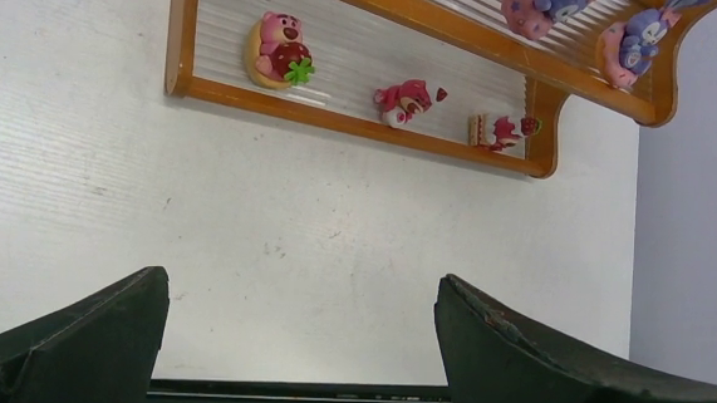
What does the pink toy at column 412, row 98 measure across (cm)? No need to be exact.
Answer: 3 cm
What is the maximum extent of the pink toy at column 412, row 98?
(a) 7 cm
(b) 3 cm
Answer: a
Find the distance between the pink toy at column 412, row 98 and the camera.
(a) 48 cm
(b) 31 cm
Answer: a
